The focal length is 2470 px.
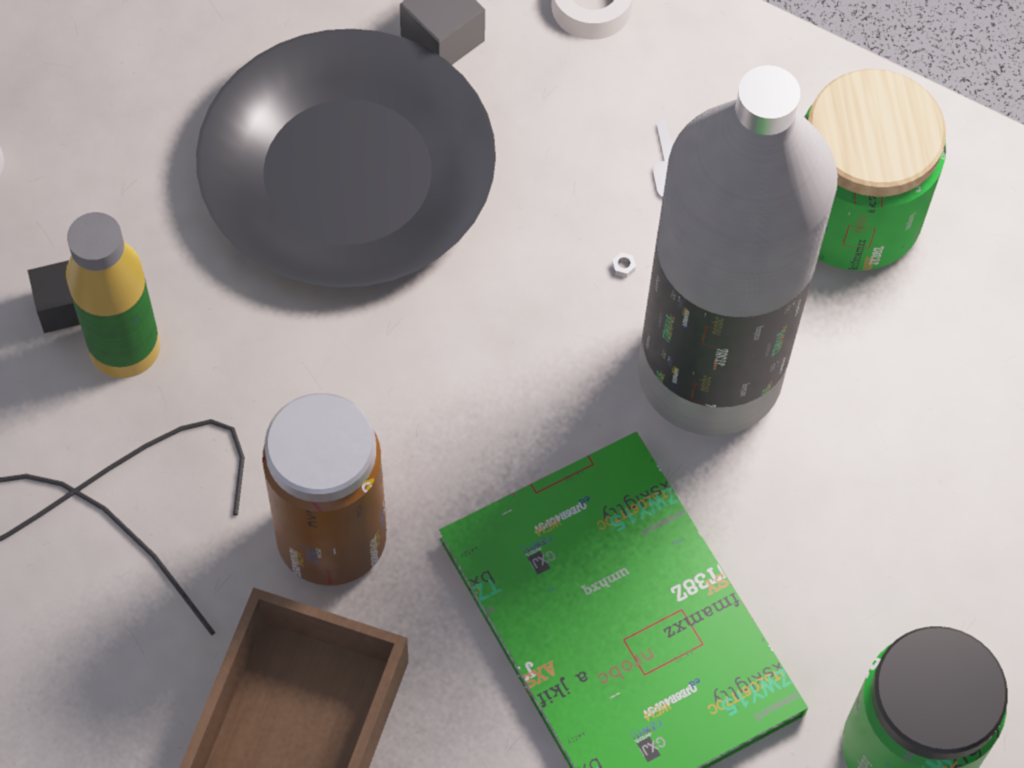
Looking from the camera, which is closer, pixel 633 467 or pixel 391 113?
pixel 633 467

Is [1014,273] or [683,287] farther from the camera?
[1014,273]

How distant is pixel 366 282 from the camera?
1481 millimetres

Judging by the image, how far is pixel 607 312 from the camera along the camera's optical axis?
150.2cm

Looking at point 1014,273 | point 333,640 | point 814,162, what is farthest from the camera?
point 1014,273

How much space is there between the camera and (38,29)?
1582mm

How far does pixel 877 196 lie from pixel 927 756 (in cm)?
33.9

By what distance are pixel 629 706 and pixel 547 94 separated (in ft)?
1.35

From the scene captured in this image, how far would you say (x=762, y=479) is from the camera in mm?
1457

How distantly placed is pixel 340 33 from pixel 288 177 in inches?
3.94

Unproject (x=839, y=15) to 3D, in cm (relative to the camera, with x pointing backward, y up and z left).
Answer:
(-240.5, 35.8, -31.8)

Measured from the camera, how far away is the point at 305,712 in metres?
1.39

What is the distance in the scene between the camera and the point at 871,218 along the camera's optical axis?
1453 millimetres

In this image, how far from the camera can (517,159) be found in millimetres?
1547

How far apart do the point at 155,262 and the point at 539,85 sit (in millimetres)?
269

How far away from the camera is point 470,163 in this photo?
152.7cm

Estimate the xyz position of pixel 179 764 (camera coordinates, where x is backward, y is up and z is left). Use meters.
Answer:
(-1.376, -0.212, 0.185)
